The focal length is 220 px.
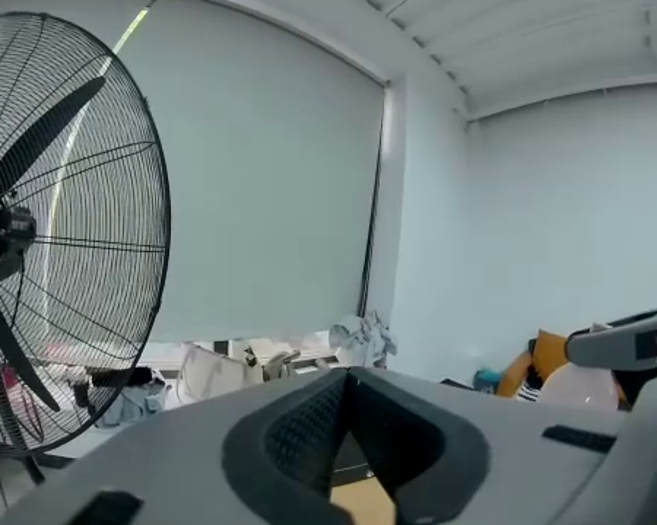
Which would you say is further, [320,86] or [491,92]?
[491,92]

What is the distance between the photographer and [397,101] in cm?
138.1

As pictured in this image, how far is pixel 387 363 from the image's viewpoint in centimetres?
129.9

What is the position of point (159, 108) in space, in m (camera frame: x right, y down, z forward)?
(-0.788, -0.703, 0.763)

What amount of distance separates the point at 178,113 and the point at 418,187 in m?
1.439

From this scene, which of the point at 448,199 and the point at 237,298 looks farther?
the point at 448,199

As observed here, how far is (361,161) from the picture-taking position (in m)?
1.411

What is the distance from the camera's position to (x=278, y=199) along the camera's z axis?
1.128 m

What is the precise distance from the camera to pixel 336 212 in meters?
1.332

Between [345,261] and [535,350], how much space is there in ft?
5.030

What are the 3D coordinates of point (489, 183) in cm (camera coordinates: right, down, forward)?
(146.5, -73.5, 166.0)

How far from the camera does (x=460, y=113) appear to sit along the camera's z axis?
1670mm

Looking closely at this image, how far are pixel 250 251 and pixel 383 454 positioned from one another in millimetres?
1084

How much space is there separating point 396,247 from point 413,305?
42.5 cm

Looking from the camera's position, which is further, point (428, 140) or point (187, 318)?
point (428, 140)

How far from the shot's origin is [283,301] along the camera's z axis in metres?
1.180

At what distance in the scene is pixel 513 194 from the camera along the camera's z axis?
4.878 feet

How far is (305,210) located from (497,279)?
5.415ft

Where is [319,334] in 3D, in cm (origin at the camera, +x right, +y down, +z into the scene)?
(-7.0, 51.2, 152.1)

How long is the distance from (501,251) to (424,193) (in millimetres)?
904

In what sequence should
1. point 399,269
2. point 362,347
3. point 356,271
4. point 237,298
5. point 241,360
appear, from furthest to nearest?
point 356,271 → point 399,269 → point 362,347 → point 237,298 → point 241,360

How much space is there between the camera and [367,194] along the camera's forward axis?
1455 millimetres

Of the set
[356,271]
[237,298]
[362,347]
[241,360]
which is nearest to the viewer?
[241,360]
